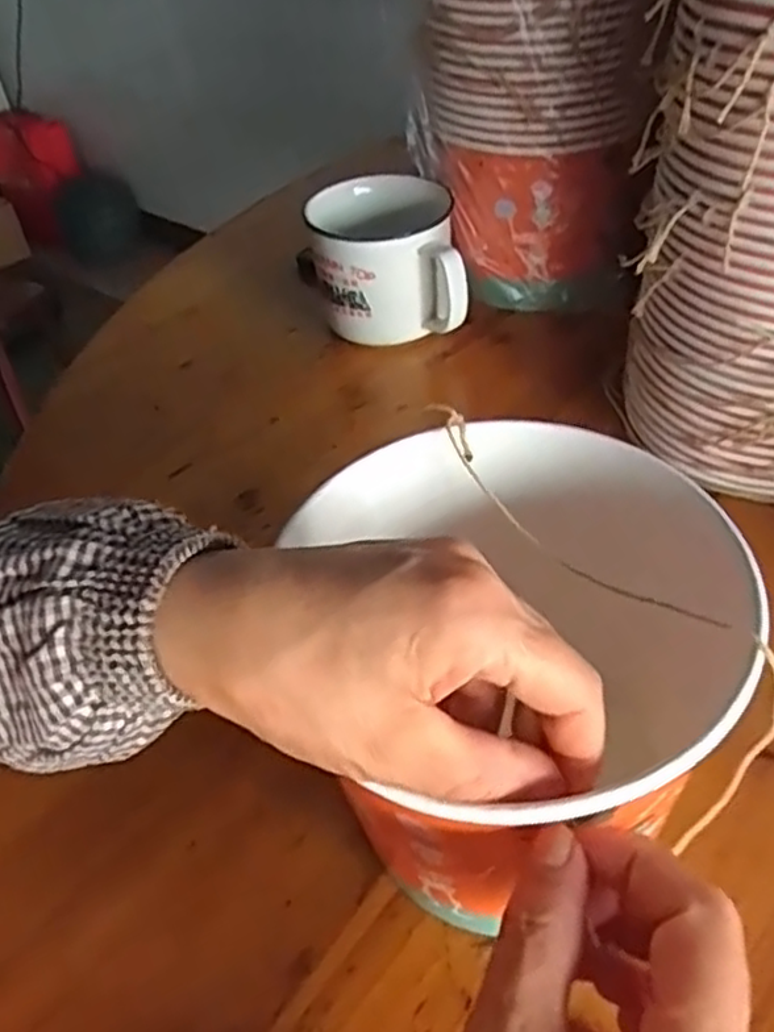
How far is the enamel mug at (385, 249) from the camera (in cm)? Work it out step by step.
Edges: (369, 175), (405, 344)
Real size ≈ 12.9 cm
Apparent size = sqrt((405 - 369)^2 + (344 - 175)^2) = 173 px
Focal length ≈ 820 px
Depth = focal length * real size / apparent size = 820 * 12.9 / 173 = 61.1 cm
